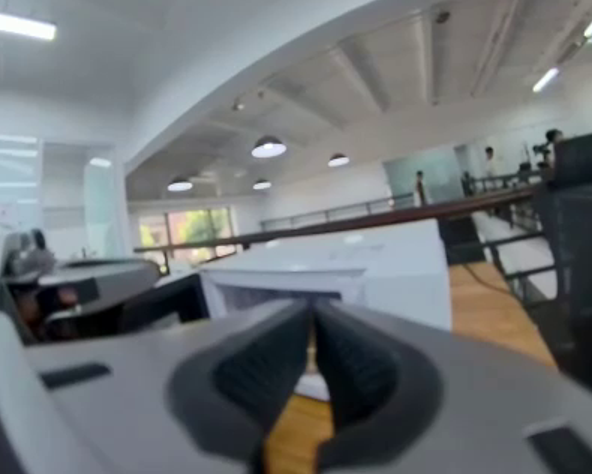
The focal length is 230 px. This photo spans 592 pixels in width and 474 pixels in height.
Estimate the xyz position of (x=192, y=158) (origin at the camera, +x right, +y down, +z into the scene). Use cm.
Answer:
(-293.2, -209.7, 576.2)

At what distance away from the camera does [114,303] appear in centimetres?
15.3

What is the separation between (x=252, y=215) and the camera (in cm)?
694.6

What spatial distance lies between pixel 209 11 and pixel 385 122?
199.25 inches

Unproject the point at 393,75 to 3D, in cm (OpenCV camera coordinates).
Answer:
(206.3, -333.8, 370.8)

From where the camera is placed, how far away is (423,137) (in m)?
4.826

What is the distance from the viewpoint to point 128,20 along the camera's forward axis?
1.580 m

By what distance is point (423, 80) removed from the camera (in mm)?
3800

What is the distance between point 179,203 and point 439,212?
6.309m

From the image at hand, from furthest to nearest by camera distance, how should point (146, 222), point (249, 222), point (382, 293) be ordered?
point (249, 222), point (146, 222), point (382, 293)

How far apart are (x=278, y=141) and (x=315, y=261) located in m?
3.354

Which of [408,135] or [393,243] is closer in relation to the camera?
[393,243]

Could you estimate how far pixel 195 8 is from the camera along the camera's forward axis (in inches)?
60.35

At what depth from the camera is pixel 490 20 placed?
171.9cm

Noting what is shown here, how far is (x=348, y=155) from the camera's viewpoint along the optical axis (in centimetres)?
572.1

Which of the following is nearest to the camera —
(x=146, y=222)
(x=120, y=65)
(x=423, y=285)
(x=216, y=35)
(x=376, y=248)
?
(x=423, y=285)

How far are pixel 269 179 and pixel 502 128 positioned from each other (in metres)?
6.600

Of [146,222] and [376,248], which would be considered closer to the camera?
[376,248]

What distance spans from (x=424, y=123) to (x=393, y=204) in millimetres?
2294

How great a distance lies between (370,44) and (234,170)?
15.702 feet

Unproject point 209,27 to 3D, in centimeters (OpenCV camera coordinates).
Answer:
(-85.8, -186.3, 145.8)

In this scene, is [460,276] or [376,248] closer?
[376,248]

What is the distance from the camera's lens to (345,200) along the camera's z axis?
5.943m
